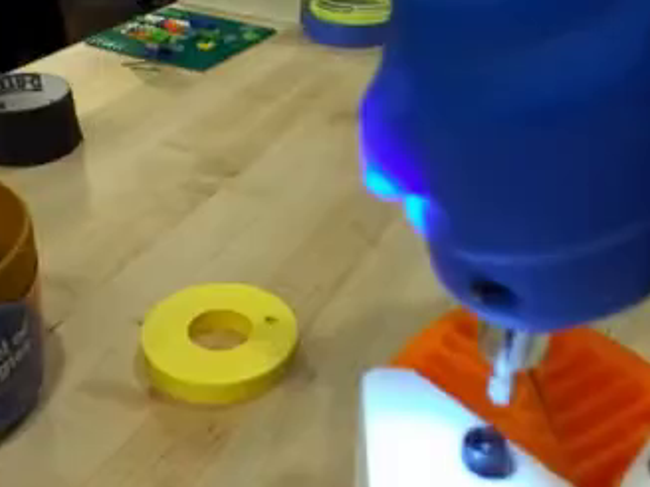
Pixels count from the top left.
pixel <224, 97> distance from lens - 28.6 inches
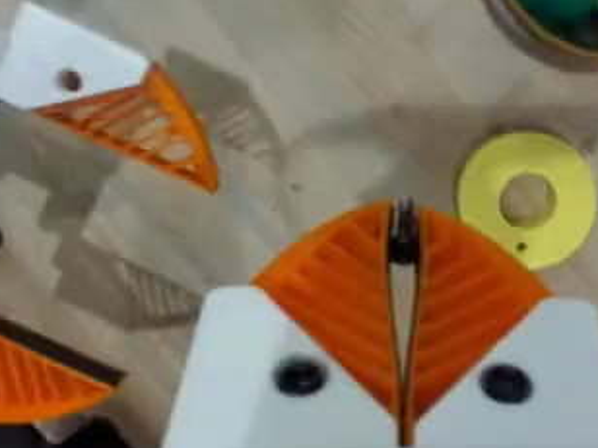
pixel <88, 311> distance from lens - 19.4 inches
